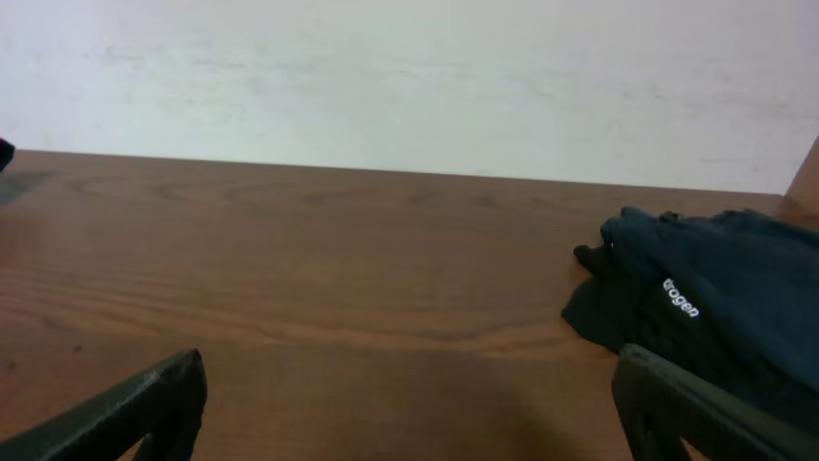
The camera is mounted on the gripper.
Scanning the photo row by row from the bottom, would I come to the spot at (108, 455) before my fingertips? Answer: Yes.
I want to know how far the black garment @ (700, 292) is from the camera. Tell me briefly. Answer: The black garment @ (700, 292) sits about 0.317 m away.
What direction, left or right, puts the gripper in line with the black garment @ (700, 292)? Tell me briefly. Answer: Going by the photo, right.
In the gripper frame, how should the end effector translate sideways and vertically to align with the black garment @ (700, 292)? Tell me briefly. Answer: You'd move 0.225 m to the right and 0.105 m down.
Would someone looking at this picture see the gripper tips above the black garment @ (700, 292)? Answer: No.
